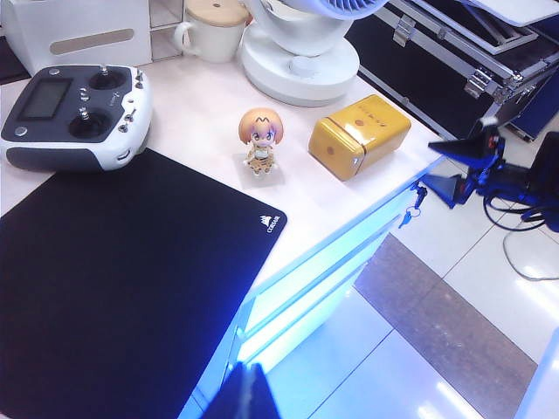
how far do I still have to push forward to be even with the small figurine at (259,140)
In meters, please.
0.403
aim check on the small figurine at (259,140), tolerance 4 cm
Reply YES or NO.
NO
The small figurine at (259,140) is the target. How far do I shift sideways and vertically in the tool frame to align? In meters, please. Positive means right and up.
[-0.028, -0.081]
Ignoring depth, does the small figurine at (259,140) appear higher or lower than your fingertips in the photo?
higher
